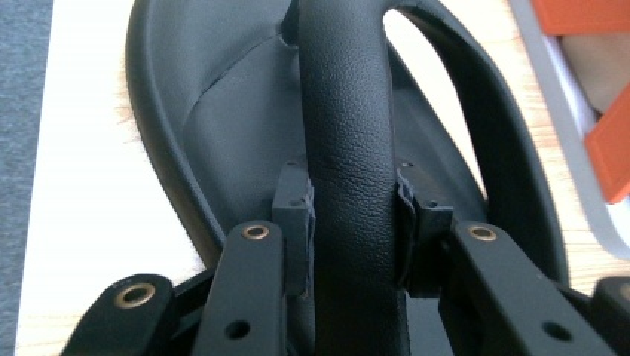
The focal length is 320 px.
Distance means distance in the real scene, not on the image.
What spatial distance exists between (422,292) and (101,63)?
144mm

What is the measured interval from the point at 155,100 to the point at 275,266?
2.52 inches

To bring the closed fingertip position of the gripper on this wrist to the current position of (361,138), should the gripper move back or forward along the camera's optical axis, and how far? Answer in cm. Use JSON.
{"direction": "back", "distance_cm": 2.8}

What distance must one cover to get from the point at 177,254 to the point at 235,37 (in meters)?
0.083

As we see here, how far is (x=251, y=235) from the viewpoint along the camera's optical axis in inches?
2.90

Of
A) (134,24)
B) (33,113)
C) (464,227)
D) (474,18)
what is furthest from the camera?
(33,113)

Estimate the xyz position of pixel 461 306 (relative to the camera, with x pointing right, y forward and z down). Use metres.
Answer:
(0.032, 0.070, 0.028)

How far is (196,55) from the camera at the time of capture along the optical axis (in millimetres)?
107

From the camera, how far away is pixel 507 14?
0.213 m

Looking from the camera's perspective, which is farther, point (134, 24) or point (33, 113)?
point (33, 113)

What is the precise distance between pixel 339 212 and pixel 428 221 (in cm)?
2.2

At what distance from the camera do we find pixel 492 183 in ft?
0.526

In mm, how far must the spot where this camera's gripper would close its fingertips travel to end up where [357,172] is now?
28

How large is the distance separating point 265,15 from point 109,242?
0.105 m

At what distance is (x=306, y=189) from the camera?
0.084 metres

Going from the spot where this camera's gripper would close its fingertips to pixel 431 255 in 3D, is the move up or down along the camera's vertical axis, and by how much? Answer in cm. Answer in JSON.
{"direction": "down", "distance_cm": 1.7}

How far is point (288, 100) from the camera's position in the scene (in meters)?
0.127

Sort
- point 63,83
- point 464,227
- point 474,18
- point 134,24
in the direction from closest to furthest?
point 464,227 < point 134,24 < point 63,83 < point 474,18

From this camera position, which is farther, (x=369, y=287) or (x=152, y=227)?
(x=152, y=227)

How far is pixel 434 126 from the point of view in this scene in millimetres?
168

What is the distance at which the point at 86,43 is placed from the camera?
0.129 m

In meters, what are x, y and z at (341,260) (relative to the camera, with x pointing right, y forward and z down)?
(0.007, 0.085, 0.022)

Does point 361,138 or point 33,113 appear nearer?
point 361,138

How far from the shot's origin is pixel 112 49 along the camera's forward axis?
132 millimetres

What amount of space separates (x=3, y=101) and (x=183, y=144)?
908 millimetres

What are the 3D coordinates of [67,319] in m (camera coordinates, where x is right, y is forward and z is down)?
(-0.080, 0.103, 0.046)

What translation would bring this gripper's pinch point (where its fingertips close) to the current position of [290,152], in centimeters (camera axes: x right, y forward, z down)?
(-1.9, 0.7, -1.2)
